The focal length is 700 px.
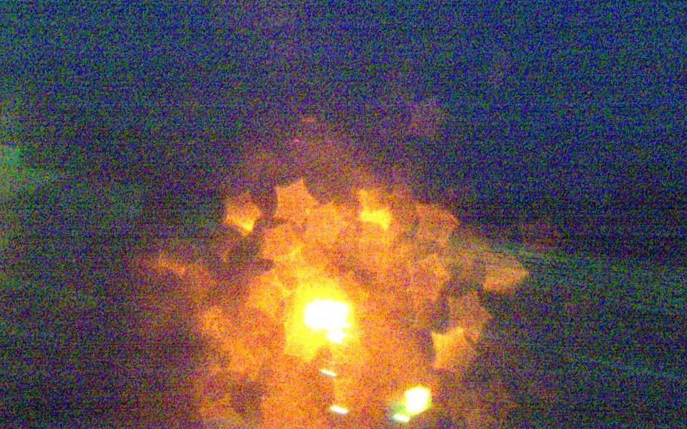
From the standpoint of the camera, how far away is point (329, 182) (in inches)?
131

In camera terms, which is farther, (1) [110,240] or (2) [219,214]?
(1) [110,240]

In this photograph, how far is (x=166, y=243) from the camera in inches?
142

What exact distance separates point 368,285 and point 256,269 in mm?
791

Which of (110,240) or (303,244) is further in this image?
(110,240)

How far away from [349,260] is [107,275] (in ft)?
4.49

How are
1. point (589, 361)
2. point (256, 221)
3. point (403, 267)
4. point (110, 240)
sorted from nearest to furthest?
point (403, 267) < point (256, 221) < point (110, 240) < point (589, 361)

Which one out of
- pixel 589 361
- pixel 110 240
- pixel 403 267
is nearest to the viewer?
pixel 403 267

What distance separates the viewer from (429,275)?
3.05 metres

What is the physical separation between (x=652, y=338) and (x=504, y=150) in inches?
362

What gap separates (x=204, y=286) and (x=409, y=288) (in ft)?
3.32

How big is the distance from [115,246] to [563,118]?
92.7 inches

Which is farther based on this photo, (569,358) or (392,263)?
(569,358)

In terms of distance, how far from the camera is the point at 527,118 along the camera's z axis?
273 cm

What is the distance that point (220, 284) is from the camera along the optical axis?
333 cm

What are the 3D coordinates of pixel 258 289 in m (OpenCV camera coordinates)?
(-0.40, 0.33, 3.24)

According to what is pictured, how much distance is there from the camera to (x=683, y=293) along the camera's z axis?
11.1 meters

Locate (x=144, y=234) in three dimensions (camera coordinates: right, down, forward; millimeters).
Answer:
(-1051, 100, 3658)

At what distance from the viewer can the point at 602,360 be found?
853cm

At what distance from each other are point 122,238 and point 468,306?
188cm

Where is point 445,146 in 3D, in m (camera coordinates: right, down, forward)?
(0.45, -0.29, 3.14)

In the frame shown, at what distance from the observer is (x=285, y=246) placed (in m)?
3.42

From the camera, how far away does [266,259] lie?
12.6ft
